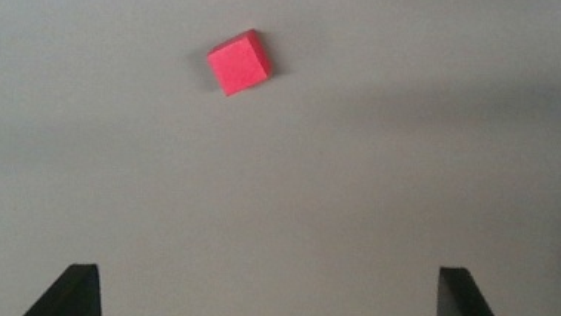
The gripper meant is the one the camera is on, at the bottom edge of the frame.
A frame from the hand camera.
Does reaching the red cube at (240, 64) mean moving the hand left or right? -> left
Determine the axial distance between the fingertips and the red cube at (240, 64). -> 26.1 cm
